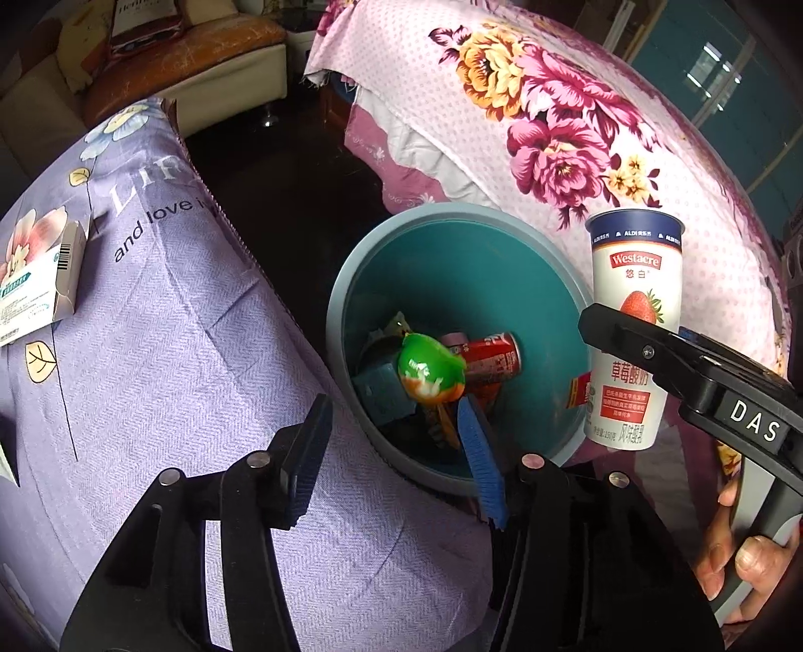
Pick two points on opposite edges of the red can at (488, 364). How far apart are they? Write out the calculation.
Real size ≈ 5.3 cm
Endpoints: (480, 338), (494, 383)
Size in pixels = √((494 − 480)² + (383 − 338)²) = 47 px
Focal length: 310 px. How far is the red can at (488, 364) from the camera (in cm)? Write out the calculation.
Depth = focal length × real size / size in pixels = 310 × 5.3 / 47 = 35.0 cm
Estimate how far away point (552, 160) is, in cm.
26.9
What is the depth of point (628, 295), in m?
0.105
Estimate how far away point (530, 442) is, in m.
0.247
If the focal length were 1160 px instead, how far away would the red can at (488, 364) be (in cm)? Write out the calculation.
Depth = focal length × real size / size in pixels = 1160 × 5.3 / 47 = 130.8 cm
